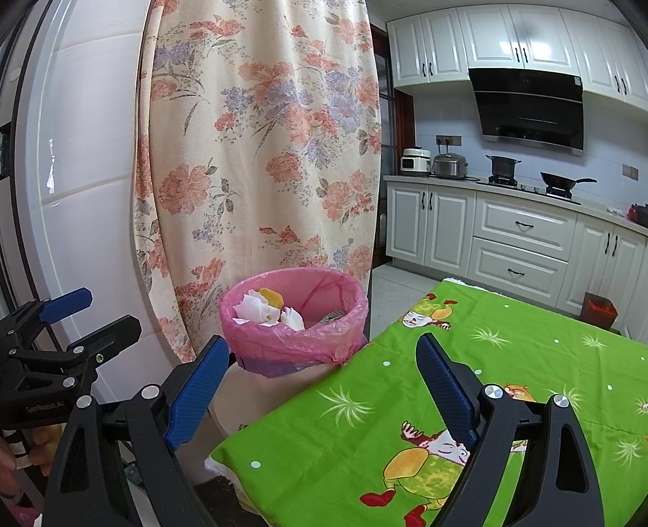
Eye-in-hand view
How much farther into the scene does point [355, 117] lie than the floral curtain @ [258, 158]? 137 mm
How much farther into the scene does point [356, 253] lie than the pink liner @ [296, 341]? 500 mm
How much farther into the scene does point [507, 211] lie than point [350, 48]? 783 mm
How much farther into the scene does point [492, 153] lie than the green cartoon tablecloth @ [523, 343]? 1378 mm
How much farther into the scene does point [401, 149] lie than point [210, 148]? 1806 mm
Taking depth into account, what's the distance between the pink liner @ [296, 341] and the green cartoon tablecloth @ [523, 343]? 391 mm
